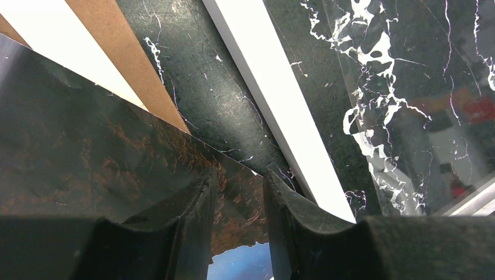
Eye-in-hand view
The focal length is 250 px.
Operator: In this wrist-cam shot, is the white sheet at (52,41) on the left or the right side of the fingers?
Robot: Left
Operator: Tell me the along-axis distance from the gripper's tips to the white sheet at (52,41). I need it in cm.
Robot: 3.0 cm
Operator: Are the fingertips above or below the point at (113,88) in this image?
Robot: Below
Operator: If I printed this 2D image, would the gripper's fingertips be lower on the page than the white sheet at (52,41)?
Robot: Yes
